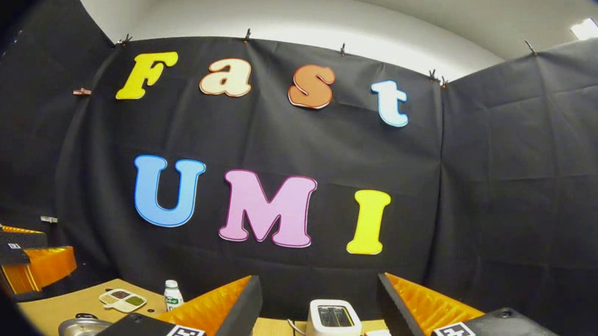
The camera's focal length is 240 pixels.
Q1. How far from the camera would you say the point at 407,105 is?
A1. Around 1.178 m.

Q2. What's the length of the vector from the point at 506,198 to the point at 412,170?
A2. Around 0.498 m.

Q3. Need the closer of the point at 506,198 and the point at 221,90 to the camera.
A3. The point at 506,198.

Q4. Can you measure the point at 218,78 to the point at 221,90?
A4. Around 0.080 m.

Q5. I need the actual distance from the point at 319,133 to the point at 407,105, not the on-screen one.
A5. Around 0.560 m.

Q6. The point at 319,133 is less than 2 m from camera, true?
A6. Yes.

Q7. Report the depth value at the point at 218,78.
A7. Around 1.015 m.

